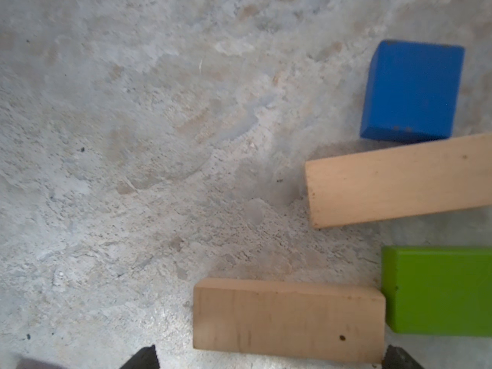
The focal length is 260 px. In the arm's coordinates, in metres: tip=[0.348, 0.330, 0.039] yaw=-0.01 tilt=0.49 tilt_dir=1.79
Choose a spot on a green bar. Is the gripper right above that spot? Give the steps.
Green bar: at (479, 292)
Where the gripper would land: (269, 350)
Gap right in the picture ~ 0.079 m
Gap up in the picture ~ 0.023 m
Picture right, in the arm's axes = (cos(yaw), sin(yaw)) = (cos(-0.01), sin(-0.01)) = (1.000, -0.010)
Picture up, in the arm's axes = (-sin(yaw), cos(yaw)) = (0.010, 1.000)
Move = gap right * picture right + gap up * picture up = 0.079 * (1.000, -0.010) + 0.023 * (0.010, 1.000) = (0.079, 0.022) m
Target = tip + move = (0.348, 0.330) + (0.079, 0.022) = (0.427, 0.352) m
Distance to move = sqrt(0.079**2 + 0.022**2) = 0.082 m
Lined up (within 0.02 m)? 0.082 >= 0.02, so no
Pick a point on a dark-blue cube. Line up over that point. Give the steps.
Dark-blue cube: at (412, 89)
Where the gripper would land: (269, 350)
Gap right in the picture ~ 0.053 m
Gap up in the picture ~ 0.094 m
Picture right, in the arm's axes = (cos(yaw), sin(yaw)) = (cos(-0.01), sin(-0.01)) = (1.000, -0.010)
Picture up, in the arm's axes = (-sin(yaw), cos(yaw)) = (0.010, 1.000)
Move = gap right * picture right + gap up * picture up = 0.053 * (1.000, -0.010) + 0.094 * (0.010, 1.000) = (0.054, 0.093) m
Target = tip + move = (0.348, 0.330) + (0.054, 0.093) = (0.402, 0.423) m
Distance to move = sqrt(0.054**2 + 0.093**2) = 0.108 m
Lined up before moving (within 0.02 m)? 0.108 >= 0.02, so no
